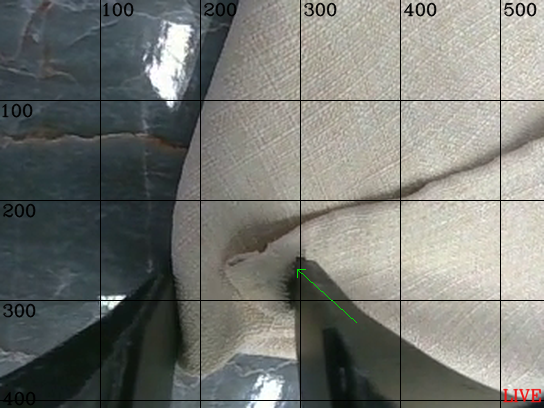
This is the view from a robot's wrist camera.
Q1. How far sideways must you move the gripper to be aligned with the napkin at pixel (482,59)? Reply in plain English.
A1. Estimate: 6 cm right.

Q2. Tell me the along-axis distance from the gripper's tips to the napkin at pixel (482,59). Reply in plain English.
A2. Estimated 5 cm.

